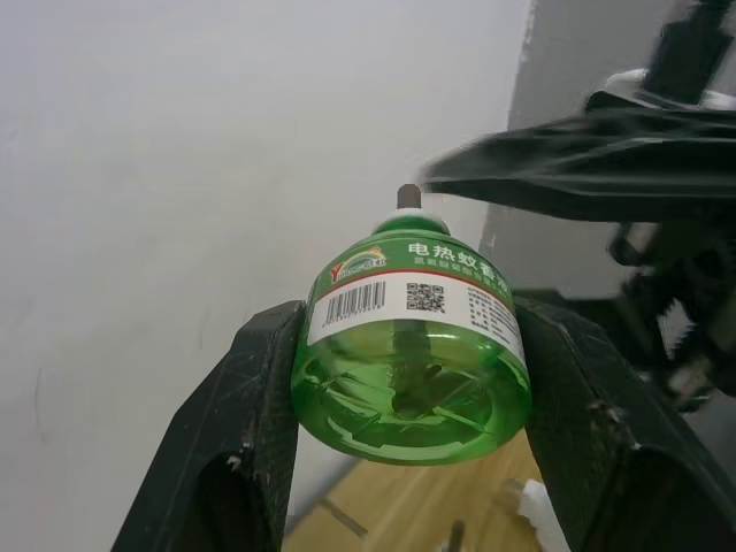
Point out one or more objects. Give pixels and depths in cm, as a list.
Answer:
- green bottle [413,345]: 7.0 cm

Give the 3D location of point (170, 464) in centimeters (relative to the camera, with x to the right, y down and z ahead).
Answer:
(-2.6, 2.5, 5.9)

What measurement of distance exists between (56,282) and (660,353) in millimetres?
207

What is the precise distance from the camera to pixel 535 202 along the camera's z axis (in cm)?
9.0

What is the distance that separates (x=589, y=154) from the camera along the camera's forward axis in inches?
3.61

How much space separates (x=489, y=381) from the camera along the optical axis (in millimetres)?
73

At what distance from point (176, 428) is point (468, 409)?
0.156 ft

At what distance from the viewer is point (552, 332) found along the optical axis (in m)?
0.075

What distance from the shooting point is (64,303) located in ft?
0.562

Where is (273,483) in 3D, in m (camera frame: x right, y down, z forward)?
(-0.014, 0.030, 0.066)

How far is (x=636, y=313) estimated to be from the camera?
139mm

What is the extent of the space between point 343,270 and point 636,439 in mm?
52

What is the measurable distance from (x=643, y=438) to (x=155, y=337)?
201 mm

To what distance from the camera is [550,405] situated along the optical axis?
0.074 m

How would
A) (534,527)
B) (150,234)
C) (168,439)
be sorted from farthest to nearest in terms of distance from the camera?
(534,527), (150,234), (168,439)

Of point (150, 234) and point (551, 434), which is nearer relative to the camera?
point (551, 434)

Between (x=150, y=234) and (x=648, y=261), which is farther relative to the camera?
(x=150, y=234)

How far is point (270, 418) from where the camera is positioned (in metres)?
0.066
